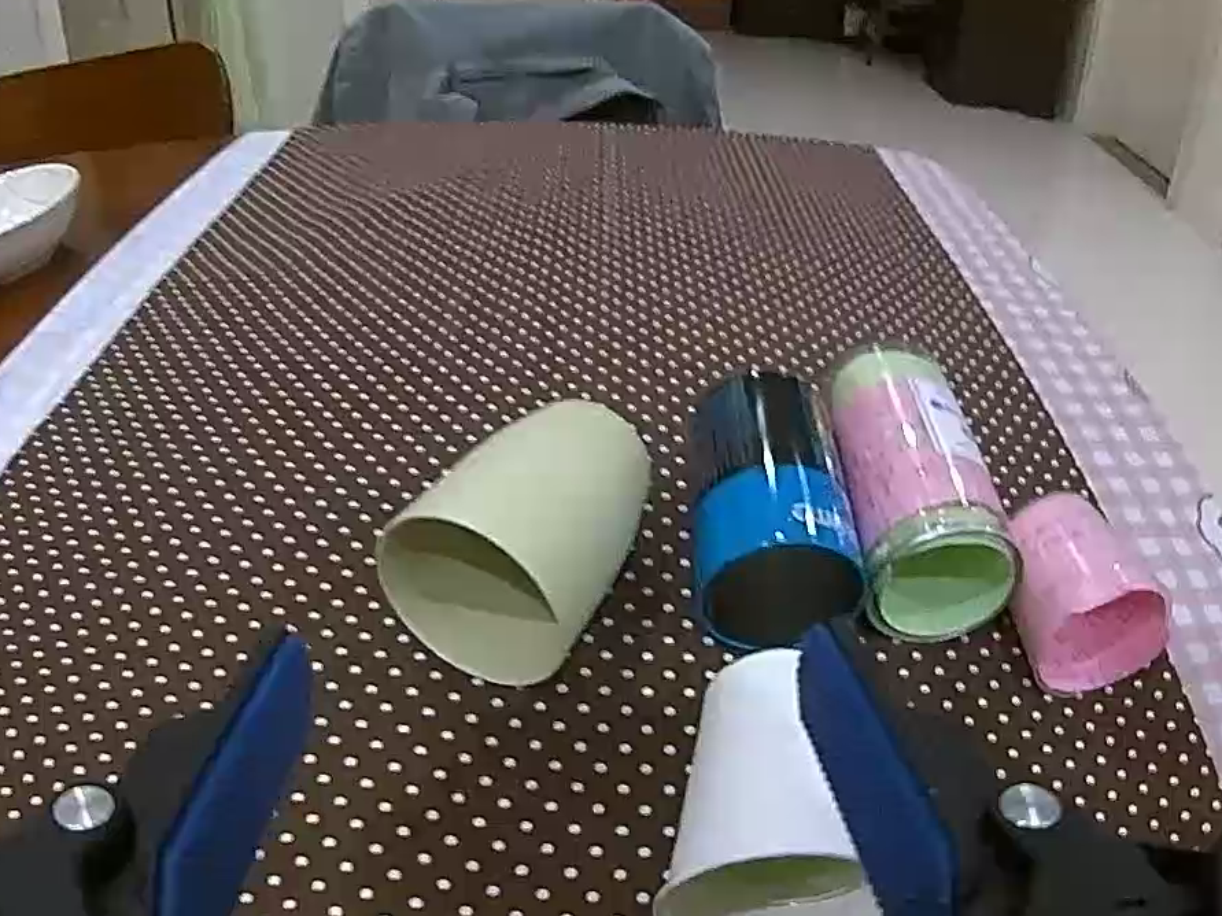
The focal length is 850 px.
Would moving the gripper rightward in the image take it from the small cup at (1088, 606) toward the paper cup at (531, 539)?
no
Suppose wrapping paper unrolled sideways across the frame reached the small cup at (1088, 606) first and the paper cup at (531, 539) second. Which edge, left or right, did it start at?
right
